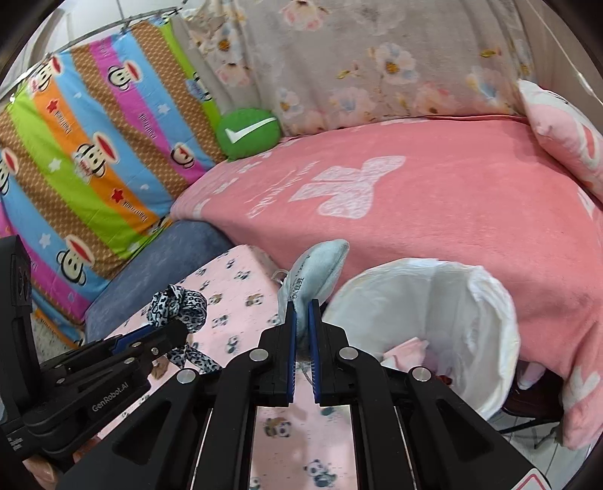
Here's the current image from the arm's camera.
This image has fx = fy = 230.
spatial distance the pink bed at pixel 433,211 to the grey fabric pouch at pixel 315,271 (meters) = 0.30
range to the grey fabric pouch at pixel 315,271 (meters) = 0.13
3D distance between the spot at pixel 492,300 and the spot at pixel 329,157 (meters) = 0.61
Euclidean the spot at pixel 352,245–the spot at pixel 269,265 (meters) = 0.31
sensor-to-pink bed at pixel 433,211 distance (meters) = 0.33
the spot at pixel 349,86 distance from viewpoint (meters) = 0.75
